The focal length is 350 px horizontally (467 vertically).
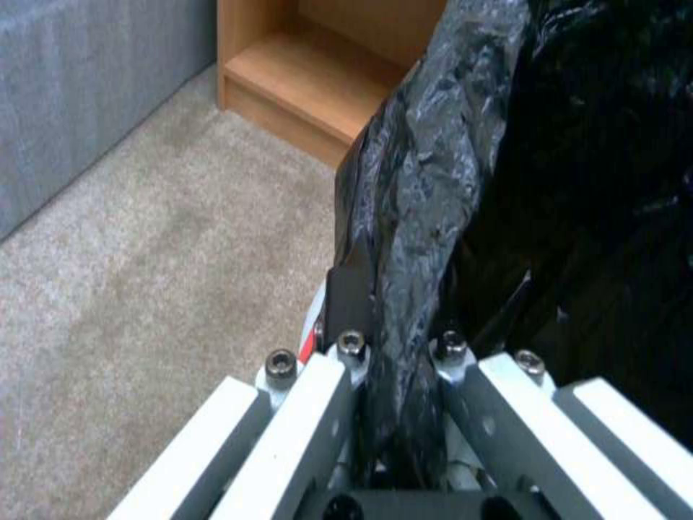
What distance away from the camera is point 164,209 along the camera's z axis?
49.5 centimetres

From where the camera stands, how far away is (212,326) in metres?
0.421

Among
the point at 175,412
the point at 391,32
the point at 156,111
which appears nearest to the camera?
the point at 175,412

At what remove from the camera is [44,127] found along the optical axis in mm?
406

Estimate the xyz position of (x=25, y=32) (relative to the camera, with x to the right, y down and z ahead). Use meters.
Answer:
(-0.330, -0.175, 0.360)

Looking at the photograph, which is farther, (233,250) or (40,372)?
(233,250)

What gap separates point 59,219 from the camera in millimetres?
442

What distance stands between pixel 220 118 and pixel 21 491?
48.1cm

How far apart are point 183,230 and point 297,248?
6.22 inches

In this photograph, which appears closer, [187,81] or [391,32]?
[187,81]

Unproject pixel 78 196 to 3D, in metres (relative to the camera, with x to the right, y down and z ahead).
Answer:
(-0.358, -0.063, 0.467)

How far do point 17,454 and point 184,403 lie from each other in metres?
0.137

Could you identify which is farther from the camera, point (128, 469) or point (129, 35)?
point (129, 35)

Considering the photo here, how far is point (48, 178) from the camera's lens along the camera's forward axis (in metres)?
0.432

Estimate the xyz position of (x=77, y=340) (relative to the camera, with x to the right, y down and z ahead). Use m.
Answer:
(-0.288, 0.066, 0.374)

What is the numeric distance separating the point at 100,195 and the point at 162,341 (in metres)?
0.203

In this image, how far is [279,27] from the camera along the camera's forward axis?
72.3cm

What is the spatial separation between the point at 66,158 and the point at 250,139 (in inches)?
10.52

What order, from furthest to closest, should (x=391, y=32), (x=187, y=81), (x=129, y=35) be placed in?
(x=391, y=32), (x=187, y=81), (x=129, y=35)

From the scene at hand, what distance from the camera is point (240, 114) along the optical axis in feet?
2.137

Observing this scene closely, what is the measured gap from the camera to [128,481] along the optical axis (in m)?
0.321

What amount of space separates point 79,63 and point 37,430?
12.55 inches

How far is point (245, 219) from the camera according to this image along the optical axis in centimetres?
52.4
